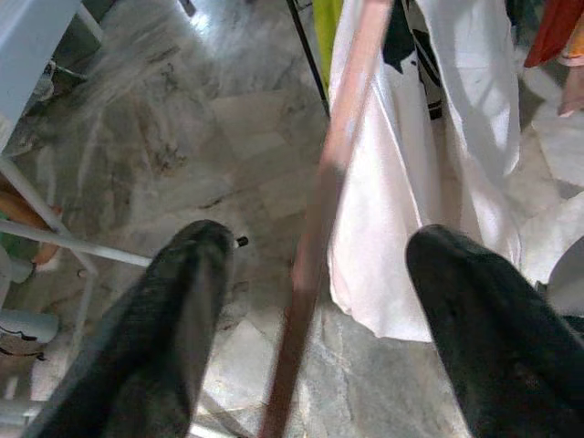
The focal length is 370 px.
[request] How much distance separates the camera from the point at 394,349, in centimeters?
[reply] About 80.2 cm from the camera.
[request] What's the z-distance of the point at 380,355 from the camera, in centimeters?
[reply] Its depth is about 80.3 cm.
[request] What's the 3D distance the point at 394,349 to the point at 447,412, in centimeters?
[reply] About 15.0 cm apart.
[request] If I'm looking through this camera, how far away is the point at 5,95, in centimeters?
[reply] I'd say 36.1 cm.
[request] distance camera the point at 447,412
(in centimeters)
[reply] Depth: 72.0 cm.
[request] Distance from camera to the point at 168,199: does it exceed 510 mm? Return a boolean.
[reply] true
